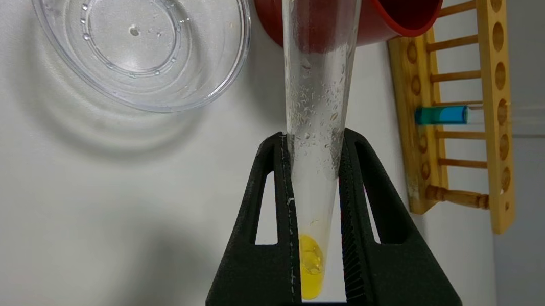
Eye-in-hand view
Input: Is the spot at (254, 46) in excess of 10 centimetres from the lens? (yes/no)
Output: Yes.
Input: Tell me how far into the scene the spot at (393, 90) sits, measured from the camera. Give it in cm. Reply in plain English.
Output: Depth: 31.2 centimetres.
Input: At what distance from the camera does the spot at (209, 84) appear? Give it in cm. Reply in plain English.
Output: About 19.9 centimetres from the camera.
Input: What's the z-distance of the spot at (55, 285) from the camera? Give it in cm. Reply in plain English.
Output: It's 15.6 centimetres away.
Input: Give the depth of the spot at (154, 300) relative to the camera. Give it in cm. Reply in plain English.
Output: About 18.5 centimetres.
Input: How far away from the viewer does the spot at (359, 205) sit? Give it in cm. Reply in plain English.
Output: 10.0 centimetres or so.
